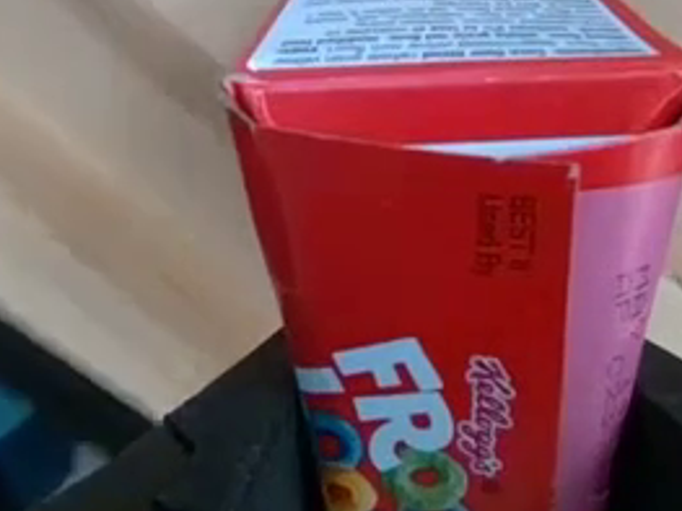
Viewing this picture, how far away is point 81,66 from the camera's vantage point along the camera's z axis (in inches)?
7.90

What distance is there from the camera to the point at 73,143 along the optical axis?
8.27 inches

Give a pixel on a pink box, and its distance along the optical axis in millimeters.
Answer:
[436,125], 72 millimeters

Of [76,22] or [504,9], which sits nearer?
[504,9]

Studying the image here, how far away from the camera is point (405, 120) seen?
0.236ft

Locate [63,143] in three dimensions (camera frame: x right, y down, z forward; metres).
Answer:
(-0.068, -0.028, 0.210)

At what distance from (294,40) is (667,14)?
139mm

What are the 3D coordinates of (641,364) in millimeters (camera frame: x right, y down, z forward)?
(31, 11, 87)

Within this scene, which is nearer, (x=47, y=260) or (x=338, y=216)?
(x=338, y=216)

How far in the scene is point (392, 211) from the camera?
7.3cm

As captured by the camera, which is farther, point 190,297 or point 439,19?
point 190,297

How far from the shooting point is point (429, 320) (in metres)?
0.076

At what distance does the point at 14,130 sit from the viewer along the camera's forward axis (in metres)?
0.209

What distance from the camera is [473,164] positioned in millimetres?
69

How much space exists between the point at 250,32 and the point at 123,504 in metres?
0.150

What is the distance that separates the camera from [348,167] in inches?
2.84

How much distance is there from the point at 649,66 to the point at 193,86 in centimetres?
14.8
